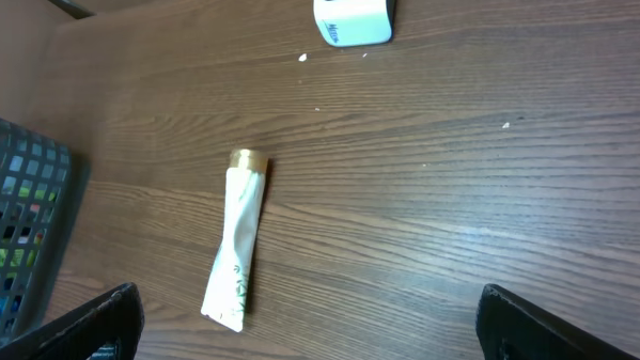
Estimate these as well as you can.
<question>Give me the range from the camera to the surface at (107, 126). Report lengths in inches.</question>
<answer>about 25.2 inches</answer>
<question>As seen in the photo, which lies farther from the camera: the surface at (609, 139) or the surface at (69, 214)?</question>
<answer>the surface at (69, 214)</answer>
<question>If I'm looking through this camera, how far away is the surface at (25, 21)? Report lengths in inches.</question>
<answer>about 32.2 inches</answer>
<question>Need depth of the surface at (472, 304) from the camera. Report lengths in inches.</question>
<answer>about 12.8 inches</answer>
